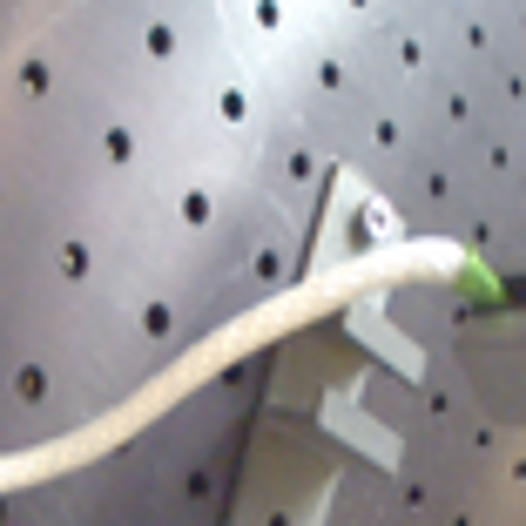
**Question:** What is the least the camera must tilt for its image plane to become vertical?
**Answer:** 59 deg

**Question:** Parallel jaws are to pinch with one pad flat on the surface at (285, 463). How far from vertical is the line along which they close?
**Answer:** 1 deg

